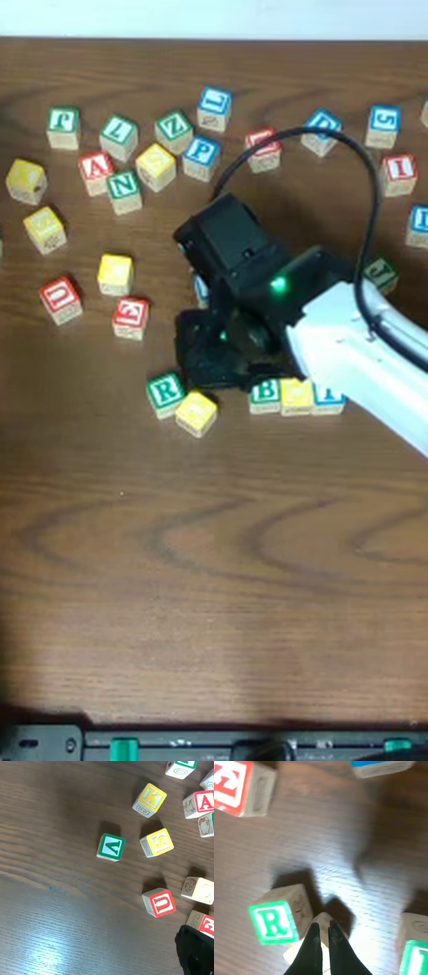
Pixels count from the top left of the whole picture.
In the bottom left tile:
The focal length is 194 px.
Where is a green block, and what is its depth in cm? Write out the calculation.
Pixel: (111, 847)
Edges: (98, 844), (123, 851)
Apparent span = sqrt((123 - 98)^2 + (851 - 844)^2) = 26 px
True span: about 3.3 cm
Distance from the camera = focal length * true span / apparent span = 194 * 3.3 / 26 = 24.6 cm
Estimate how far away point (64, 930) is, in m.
0.284
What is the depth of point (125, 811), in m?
0.289
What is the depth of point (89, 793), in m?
0.289
